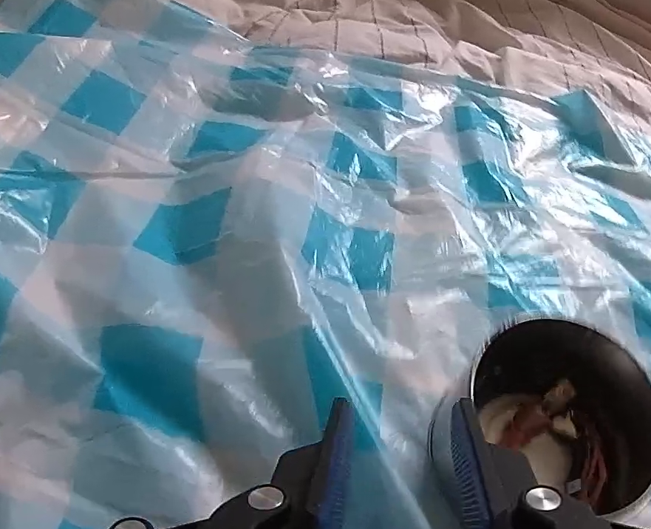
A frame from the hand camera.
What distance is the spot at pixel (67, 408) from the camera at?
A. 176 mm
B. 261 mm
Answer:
A. 176 mm
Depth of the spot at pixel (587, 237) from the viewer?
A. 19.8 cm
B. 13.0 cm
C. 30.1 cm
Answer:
C. 30.1 cm
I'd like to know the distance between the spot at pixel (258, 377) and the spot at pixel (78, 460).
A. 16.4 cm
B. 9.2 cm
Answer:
B. 9.2 cm
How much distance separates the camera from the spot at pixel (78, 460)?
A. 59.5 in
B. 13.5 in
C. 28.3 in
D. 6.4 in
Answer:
D. 6.4 in
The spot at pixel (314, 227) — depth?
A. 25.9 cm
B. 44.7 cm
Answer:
A. 25.9 cm
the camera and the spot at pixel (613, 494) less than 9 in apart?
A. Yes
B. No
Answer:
A. Yes
